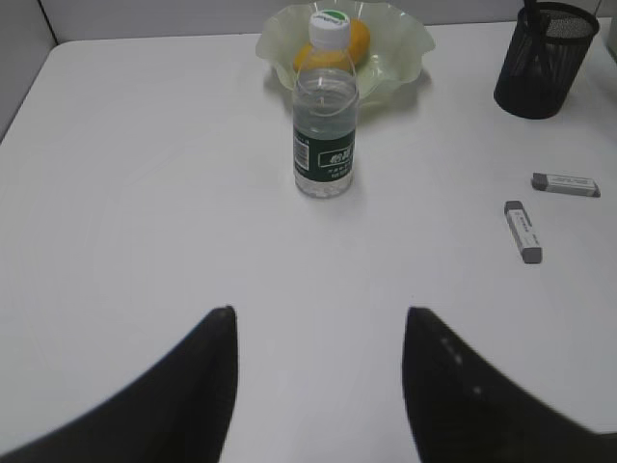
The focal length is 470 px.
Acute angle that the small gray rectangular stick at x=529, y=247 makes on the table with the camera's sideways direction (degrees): 87
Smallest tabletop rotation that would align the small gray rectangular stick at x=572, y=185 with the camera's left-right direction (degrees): 9
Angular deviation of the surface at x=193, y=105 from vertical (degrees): 90
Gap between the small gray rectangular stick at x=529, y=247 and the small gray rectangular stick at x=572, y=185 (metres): 0.035
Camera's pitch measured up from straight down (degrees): 39
